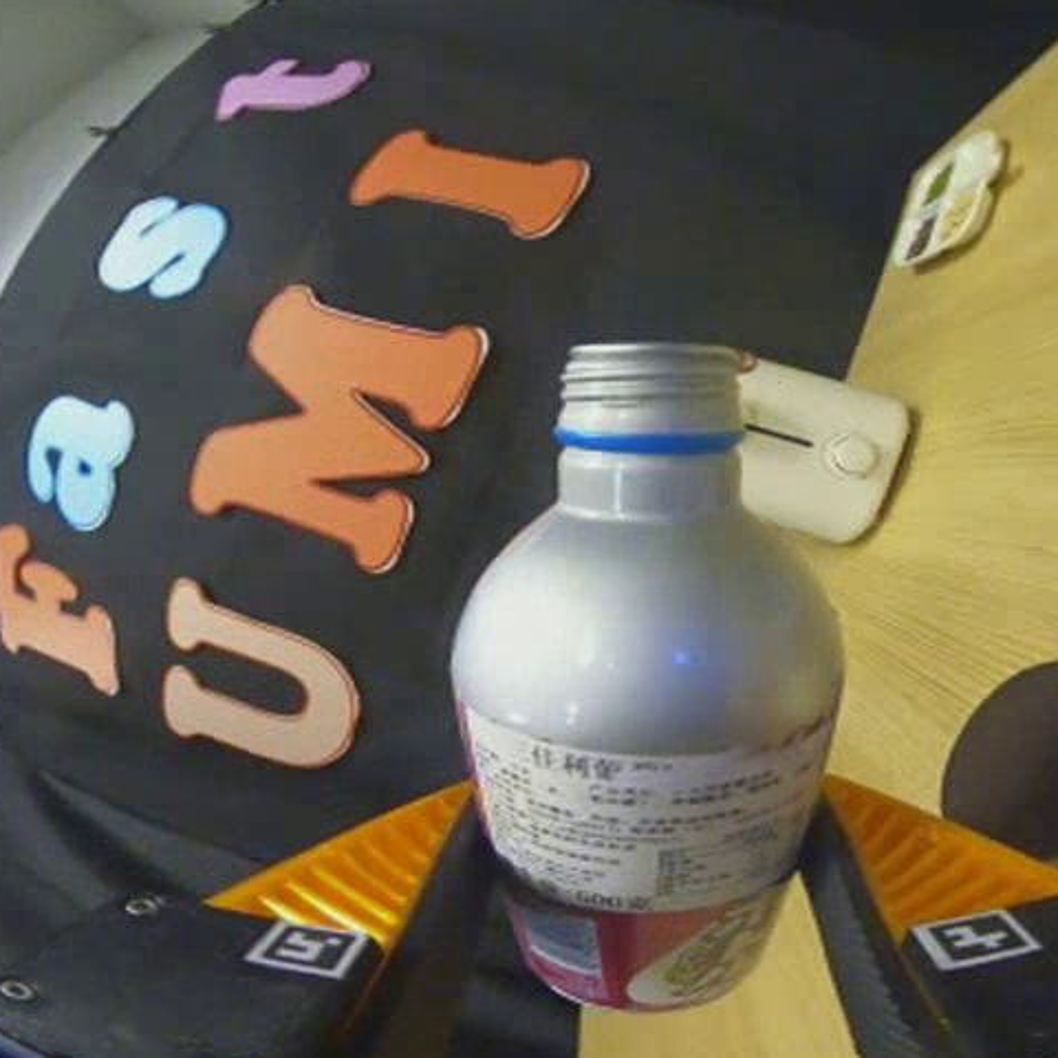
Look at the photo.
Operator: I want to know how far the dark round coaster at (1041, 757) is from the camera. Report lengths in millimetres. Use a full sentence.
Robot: Along the camera's viewing axis, the dark round coaster at (1041, 757) is 231 millimetres out.
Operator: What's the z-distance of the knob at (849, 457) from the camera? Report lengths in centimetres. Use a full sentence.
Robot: The knob at (849, 457) lies at roughly 44.9 centimetres from the camera.
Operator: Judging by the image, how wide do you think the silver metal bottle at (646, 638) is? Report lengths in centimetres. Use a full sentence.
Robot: Width-wise, the silver metal bottle at (646, 638) comes in at 6.0 centimetres.
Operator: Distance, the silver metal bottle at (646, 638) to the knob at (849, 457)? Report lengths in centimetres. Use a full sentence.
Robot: The distance separating the silver metal bottle at (646, 638) and the knob at (849, 457) is roughly 38.9 centimetres.
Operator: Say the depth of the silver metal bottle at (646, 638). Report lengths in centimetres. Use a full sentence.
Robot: The distance between the lens and the silver metal bottle at (646, 638) is 9.7 centimetres.
